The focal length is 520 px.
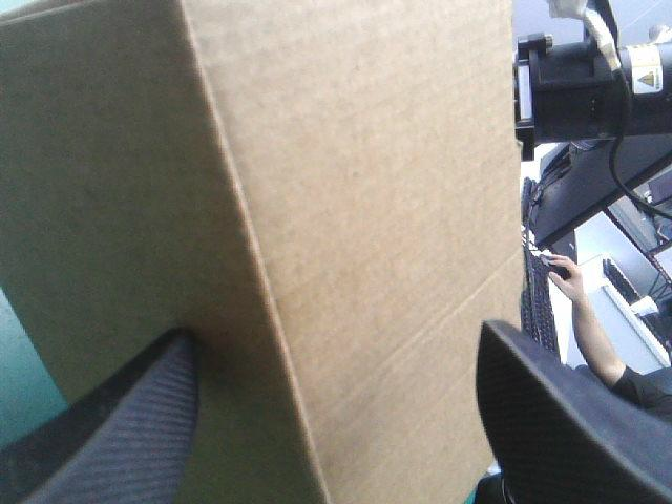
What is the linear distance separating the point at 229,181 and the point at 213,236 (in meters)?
0.014

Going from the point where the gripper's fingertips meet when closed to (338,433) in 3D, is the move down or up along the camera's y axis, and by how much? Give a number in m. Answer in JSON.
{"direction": "down", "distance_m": 0.021}

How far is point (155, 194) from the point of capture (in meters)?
0.106

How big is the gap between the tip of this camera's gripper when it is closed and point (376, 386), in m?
0.028

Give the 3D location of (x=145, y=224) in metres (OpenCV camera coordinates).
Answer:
(-0.040, 0.000, 0.112)

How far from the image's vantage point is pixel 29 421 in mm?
327

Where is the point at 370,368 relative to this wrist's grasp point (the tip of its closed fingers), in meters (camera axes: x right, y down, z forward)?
(0.009, 0.006, 0.019)

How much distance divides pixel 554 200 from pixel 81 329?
59.19 inches

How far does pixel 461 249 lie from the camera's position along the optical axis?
0.173m

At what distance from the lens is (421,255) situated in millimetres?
153

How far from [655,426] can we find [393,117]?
0.284ft

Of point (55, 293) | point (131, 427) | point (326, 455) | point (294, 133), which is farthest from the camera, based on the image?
point (55, 293)

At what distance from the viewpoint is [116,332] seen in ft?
0.462

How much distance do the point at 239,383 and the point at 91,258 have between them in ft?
0.161

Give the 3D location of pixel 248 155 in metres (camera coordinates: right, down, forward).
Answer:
(-0.016, -0.013, 0.097)

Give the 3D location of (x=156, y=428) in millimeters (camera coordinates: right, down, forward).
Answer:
(-32, 37, 96)

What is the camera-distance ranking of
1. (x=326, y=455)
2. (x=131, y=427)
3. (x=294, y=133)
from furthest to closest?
(x=326, y=455) → (x=294, y=133) → (x=131, y=427)

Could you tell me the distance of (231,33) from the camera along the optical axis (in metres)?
0.091

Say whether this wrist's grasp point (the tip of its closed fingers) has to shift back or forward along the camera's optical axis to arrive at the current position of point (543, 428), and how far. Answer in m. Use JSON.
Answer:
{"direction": "back", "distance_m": 0.032}

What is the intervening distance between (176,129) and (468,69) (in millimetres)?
102

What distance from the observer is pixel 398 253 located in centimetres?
14.3

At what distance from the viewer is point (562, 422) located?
0.081m

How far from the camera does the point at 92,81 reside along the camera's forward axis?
0.332 ft

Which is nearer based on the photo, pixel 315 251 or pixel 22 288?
pixel 315 251

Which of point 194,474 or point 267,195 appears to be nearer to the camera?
point 267,195

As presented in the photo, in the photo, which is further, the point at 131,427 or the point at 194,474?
the point at 194,474

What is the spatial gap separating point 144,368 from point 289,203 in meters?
0.042
